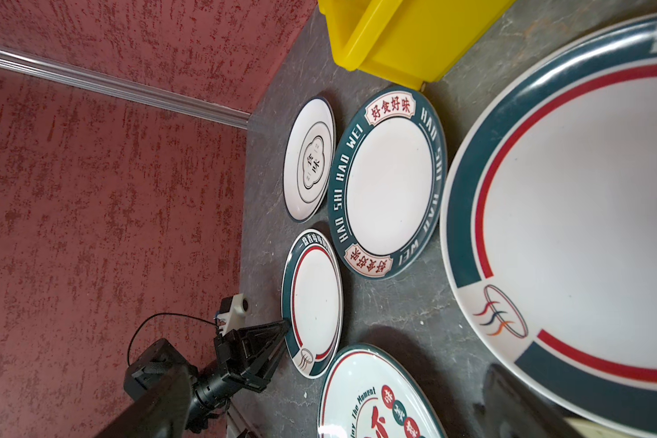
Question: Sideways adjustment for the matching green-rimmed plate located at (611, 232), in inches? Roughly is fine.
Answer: right by 6

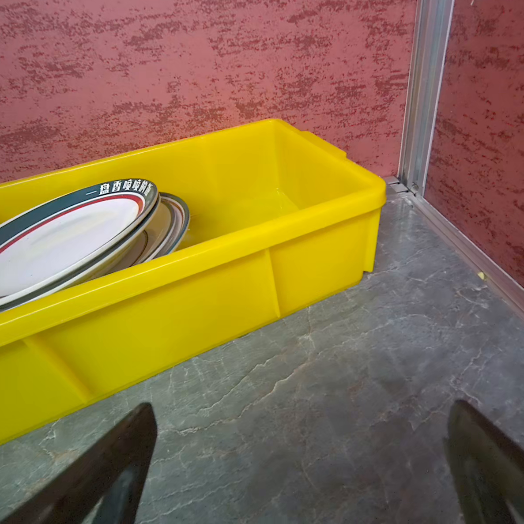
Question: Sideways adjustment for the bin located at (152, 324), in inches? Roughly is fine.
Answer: left by 4

